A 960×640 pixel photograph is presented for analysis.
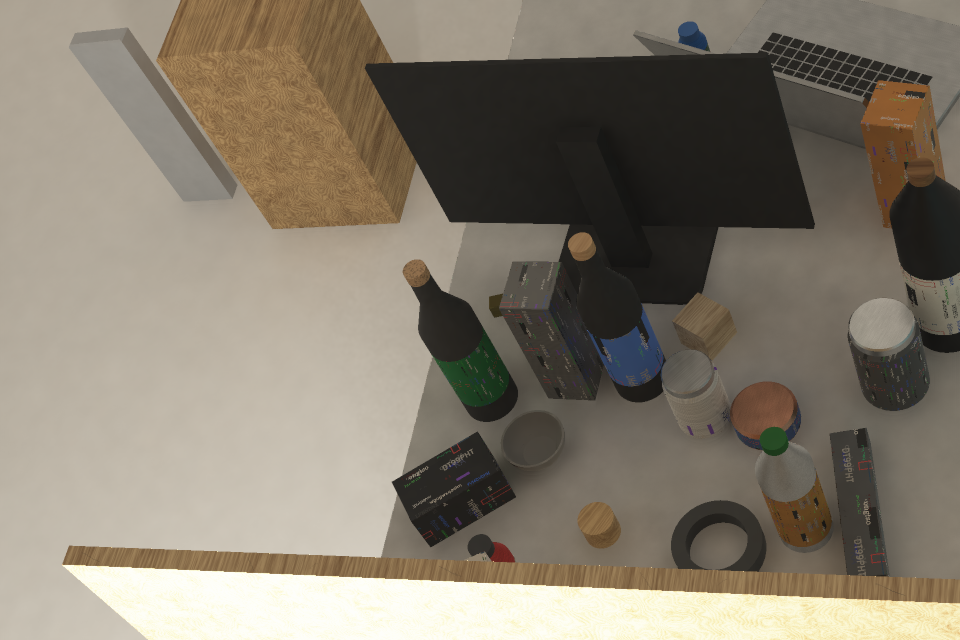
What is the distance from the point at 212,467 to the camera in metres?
3.474

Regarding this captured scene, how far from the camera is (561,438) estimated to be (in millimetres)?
2107

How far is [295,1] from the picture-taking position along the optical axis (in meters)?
3.340

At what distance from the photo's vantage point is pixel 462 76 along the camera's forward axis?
205.6 cm

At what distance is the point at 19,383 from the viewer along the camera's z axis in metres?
3.814

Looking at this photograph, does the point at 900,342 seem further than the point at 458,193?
No

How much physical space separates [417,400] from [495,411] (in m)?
1.217

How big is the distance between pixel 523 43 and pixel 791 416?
0.882 m

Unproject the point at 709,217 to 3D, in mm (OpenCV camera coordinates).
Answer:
(305, -136, 2164)

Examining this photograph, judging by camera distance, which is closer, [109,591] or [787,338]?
[109,591]

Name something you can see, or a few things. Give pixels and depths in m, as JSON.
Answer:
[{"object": "cylinder", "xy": [599, 525], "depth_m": 2.014}, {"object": "monitor", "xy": [607, 153], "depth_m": 2.088}]

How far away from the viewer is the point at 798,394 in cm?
207.1

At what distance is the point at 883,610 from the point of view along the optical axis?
1257mm

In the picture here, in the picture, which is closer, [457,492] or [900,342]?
[900,342]

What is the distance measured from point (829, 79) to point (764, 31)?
15.1 centimetres

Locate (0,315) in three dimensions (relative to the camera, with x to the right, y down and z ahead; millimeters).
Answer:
(-1171, -11, 3971)

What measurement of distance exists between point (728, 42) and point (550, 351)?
0.661 meters

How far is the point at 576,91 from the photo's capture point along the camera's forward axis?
6.627 feet
